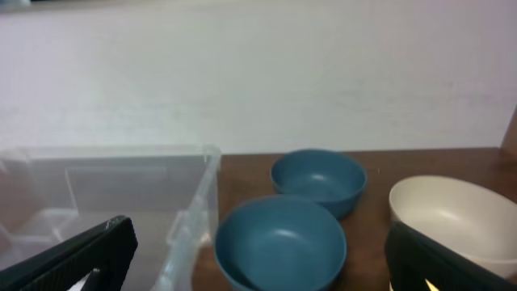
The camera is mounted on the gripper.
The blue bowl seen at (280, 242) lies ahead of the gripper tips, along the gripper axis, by 23.4 centimetres.
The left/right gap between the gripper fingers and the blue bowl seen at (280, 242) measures 3.6 centimetres right.
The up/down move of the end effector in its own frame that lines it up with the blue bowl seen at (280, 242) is 23.4 centimetres down.
